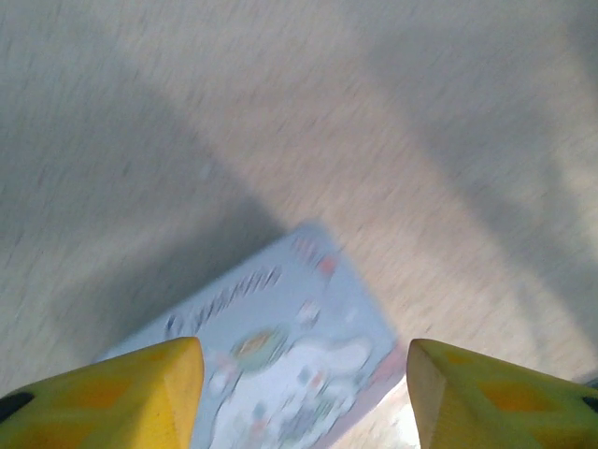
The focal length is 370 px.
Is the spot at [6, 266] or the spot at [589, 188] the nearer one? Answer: the spot at [6, 266]
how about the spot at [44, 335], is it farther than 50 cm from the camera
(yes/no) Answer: no
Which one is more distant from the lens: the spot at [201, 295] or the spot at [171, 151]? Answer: the spot at [171, 151]
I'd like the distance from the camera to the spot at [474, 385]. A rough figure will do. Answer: 7 cm
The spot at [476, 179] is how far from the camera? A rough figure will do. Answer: 37 cm
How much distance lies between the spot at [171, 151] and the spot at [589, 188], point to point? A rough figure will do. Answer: 45 cm
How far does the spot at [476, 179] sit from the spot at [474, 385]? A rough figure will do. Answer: 35 cm
